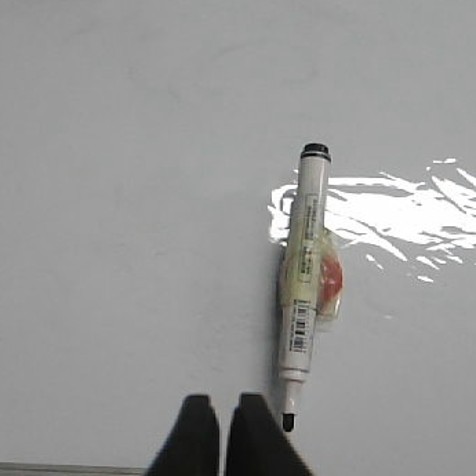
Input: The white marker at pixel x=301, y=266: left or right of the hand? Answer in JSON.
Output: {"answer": "right"}
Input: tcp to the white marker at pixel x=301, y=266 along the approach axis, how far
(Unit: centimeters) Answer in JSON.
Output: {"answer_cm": 19.6}
